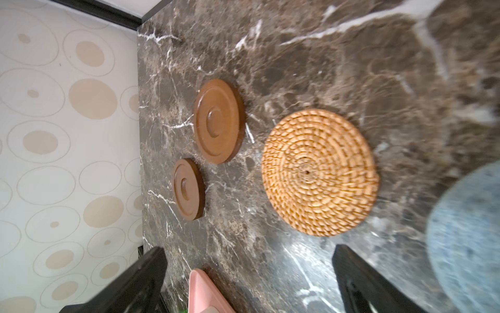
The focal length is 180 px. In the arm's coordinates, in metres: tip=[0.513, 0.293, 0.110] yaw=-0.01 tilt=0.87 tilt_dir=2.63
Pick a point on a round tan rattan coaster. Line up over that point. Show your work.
Round tan rattan coaster: pixel (320, 177)
Where the gripper would land: (317, 210)
Offset right in the picture ≈ 0.001 m
Offset up in the picture ≈ 0.028 m
Picture right, in the arm's axes = (cos(yaw), sin(yaw)) = (cos(-0.01), sin(-0.01)) = (1.000, -0.010)
Picture up, in the arm's axes = (-sin(yaw), cos(yaw)) = (0.010, 1.000)
Move = offset right × picture right + offset up × picture up = 0.001 × (1.000, -0.010) + 0.028 × (0.010, 1.000) = (0.001, 0.028) m
New position = tip + move = (0.513, 0.293) + (0.001, 0.028) = (0.514, 0.321) m
Length of the move = √(0.001² + 0.028²) = 0.028 m
Lined up before moving (within 0.02 m)? 0.028 ≥ 0.02, so no
